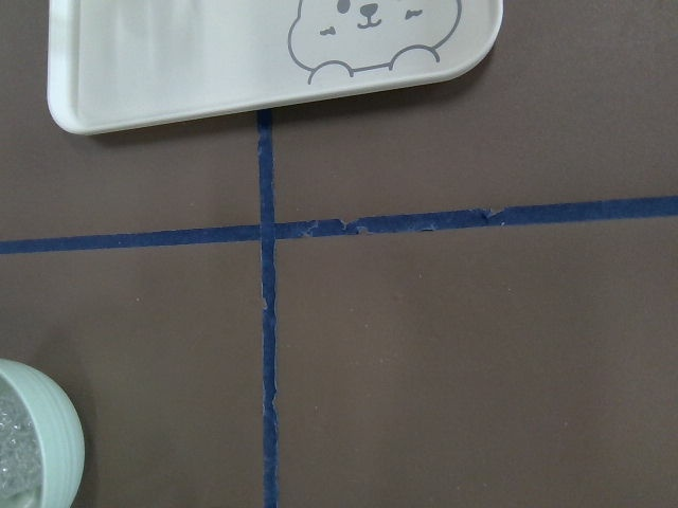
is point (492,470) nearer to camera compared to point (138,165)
Yes

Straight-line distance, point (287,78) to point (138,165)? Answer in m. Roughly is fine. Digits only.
0.12

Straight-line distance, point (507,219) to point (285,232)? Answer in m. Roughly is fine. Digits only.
0.13

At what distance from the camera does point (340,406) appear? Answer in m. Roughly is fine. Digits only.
0.28

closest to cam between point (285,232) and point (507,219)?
point (507,219)

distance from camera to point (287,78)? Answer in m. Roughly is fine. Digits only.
0.30

